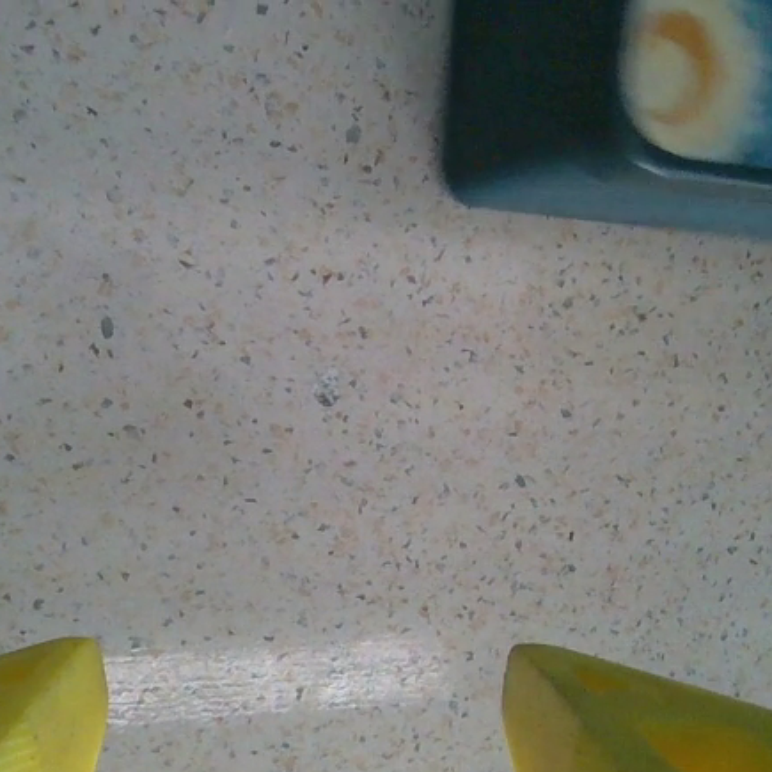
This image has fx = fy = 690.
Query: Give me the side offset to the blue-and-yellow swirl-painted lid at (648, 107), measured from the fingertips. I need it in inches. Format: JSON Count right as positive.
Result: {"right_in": 2.5}
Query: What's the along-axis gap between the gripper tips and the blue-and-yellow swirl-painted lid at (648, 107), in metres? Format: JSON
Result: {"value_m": 0.074}
